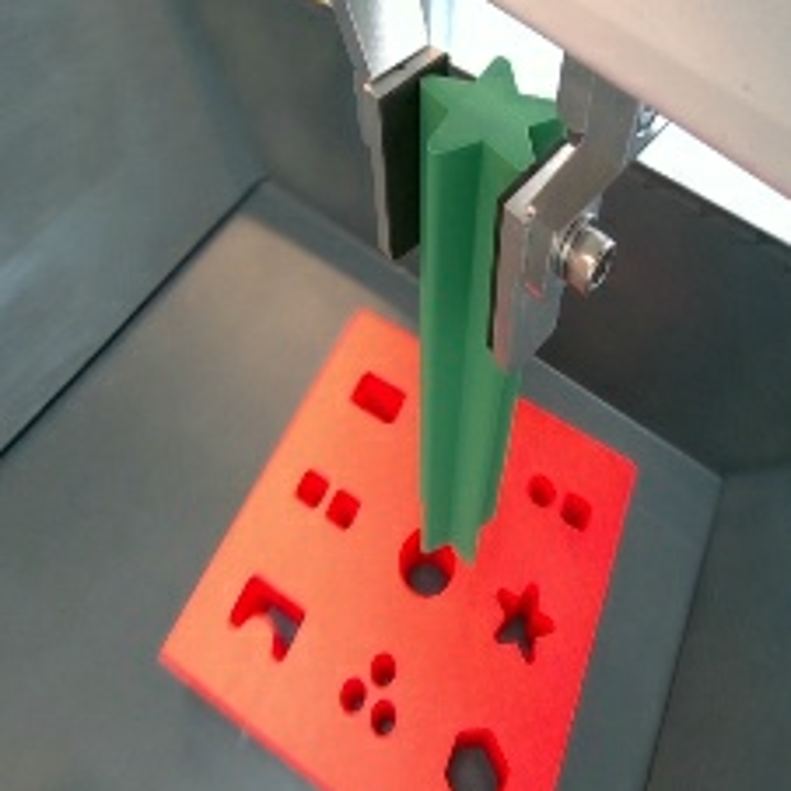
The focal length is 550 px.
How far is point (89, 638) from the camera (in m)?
0.37
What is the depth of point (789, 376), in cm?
37.4
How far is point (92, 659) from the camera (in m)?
0.36
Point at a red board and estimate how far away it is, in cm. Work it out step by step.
Location: (320, 624)
Opposite edges: (250, 500), (578, 687)
Size in the image = sqrt((578 - 250)^2 + (687 - 500)^2) = 378 px
Actual size: about 22.6 cm
Distance = focal length * actual size / size in the image = 550 * 22.6 / 378 = 32.9 cm
